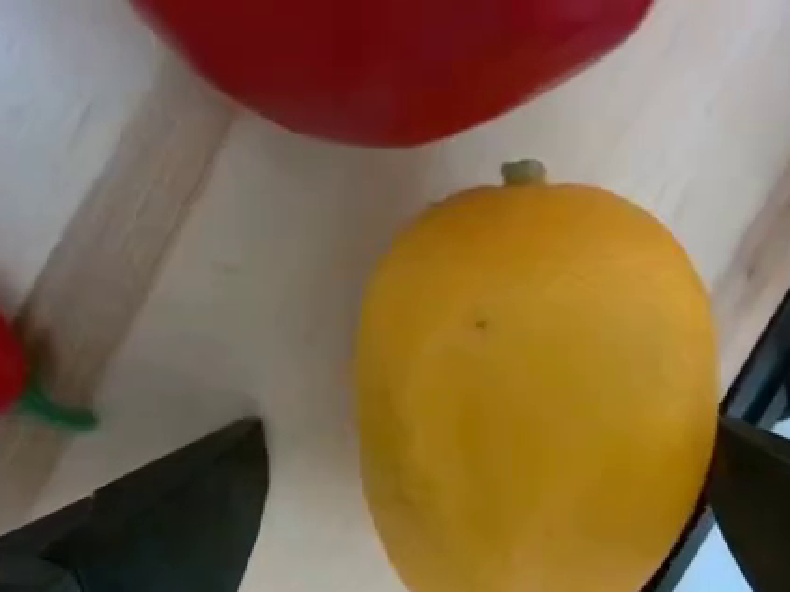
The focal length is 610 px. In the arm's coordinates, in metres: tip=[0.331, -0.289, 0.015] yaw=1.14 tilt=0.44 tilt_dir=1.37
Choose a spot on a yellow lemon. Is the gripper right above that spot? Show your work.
Yellow lemon: pixel (535, 400)
Going straight down, the gripper lands at: (483, 448)
Offset right in the image ≈ -0.011 m (measured parallel to the ground, though from here the point appears right of the landing spot)
Offset up in the image ≈ 0.020 m
Image right, in the arm's axes = (cos(yaw), sin(yaw)) = (cos(1.14), sin(1.14)) = (0.418, 0.909)
Image up, in the arm's axes = (-sin(yaw), cos(yaw)) = (-0.909, 0.418)
Move = offset right × image right + offset up × image up = -0.011 × (0.418, 0.909) + 0.020 × (-0.909, 0.418) = (-0.023, -0.002) m
New position = tip + move = (0.331, -0.289) + (-0.023, -0.002) = (0.308, -0.291) m
Distance to move = √((-0.023)² + (-0.002)²) = 0.023 m
Lined up (within 0.02 m)? 0.023 ≥ 0.02, so no
